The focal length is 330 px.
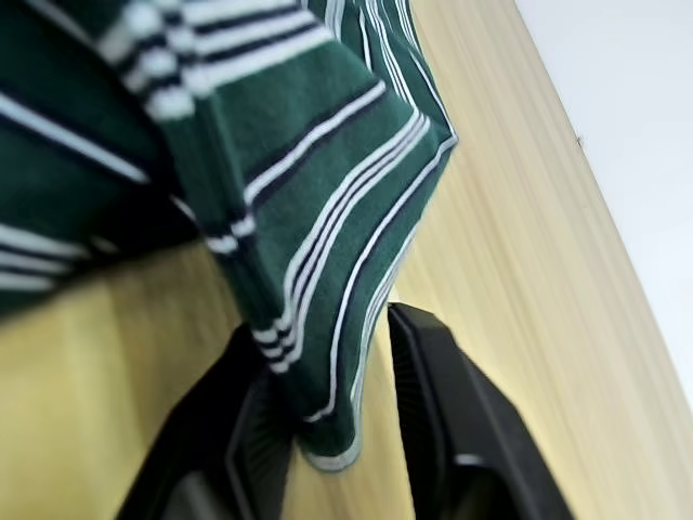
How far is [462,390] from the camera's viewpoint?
0.061 meters

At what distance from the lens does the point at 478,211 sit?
212 mm

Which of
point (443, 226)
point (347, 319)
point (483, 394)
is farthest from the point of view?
point (443, 226)

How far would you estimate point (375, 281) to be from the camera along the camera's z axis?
0.102m

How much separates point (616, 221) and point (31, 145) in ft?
2.224

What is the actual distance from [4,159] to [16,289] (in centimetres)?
2.4

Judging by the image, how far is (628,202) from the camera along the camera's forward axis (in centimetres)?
50.6

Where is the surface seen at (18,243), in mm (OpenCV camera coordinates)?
(-63, -7, 63)

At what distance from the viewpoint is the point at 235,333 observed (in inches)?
3.12

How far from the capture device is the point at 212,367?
0.071 metres

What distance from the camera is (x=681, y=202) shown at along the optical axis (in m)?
0.459

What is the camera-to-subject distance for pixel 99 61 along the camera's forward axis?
0.063 meters

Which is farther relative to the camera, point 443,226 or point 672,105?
point 672,105

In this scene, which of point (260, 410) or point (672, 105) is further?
point (672, 105)

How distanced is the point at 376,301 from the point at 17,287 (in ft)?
0.270

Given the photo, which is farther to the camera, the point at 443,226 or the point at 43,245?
the point at 443,226

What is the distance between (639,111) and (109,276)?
2.233 ft

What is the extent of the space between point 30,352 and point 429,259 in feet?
0.445

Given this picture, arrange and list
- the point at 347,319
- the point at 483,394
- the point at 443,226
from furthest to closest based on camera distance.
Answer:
the point at 443,226 → the point at 347,319 → the point at 483,394

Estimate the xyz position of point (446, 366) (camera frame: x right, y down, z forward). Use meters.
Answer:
(0.020, 0.017, 0.065)

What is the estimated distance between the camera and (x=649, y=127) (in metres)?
0.474

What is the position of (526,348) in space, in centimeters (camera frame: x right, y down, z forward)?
(10.7, 4.1, 19.5)

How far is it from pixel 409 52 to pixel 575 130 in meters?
0.499
